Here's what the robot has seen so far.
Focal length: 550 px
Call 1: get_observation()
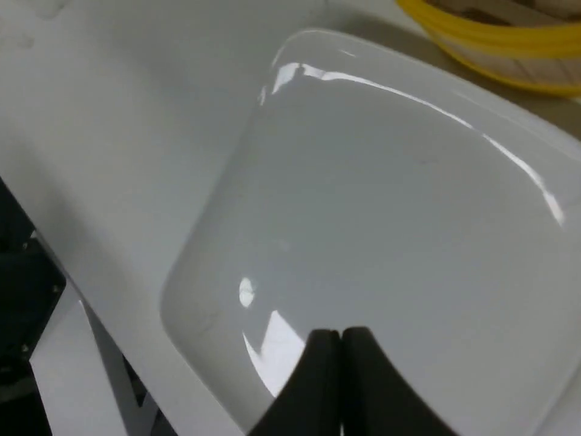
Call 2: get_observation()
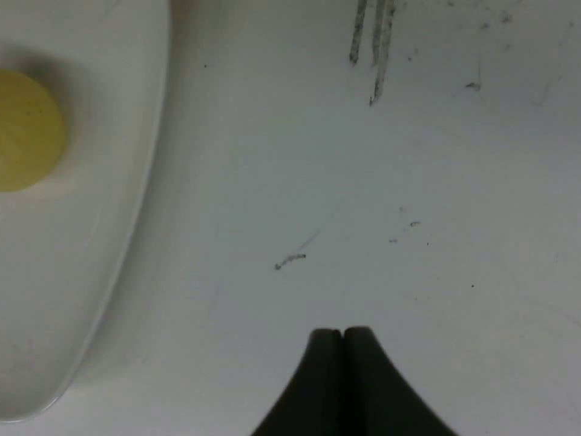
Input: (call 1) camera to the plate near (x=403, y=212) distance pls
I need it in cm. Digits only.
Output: 31.4
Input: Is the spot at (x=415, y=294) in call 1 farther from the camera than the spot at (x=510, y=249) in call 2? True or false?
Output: True.
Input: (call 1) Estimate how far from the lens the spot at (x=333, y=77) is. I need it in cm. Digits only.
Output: 34.4
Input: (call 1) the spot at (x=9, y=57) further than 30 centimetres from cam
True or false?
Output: True.
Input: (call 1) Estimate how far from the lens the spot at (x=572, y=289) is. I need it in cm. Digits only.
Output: 25.8
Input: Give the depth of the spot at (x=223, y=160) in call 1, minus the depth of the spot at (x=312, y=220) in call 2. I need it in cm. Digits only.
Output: 15.2
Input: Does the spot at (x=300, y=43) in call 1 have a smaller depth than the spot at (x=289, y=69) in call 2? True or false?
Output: False.
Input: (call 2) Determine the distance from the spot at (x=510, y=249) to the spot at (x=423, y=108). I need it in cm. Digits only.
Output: 7.8
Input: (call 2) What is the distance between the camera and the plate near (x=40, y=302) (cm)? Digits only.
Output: 27.8
